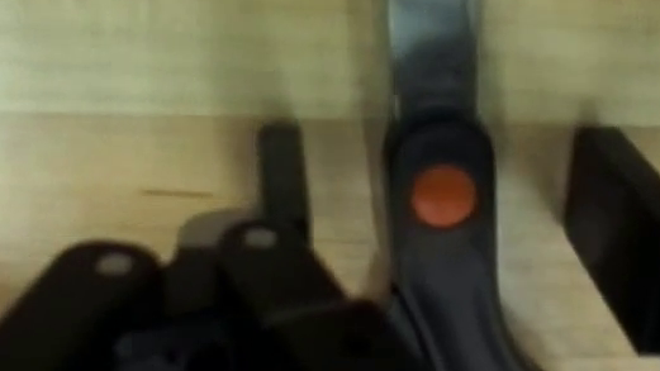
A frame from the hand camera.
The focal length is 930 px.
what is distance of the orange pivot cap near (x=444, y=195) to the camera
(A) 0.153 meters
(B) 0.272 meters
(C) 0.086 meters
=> A
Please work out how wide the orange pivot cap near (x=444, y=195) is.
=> 0.011 meters.
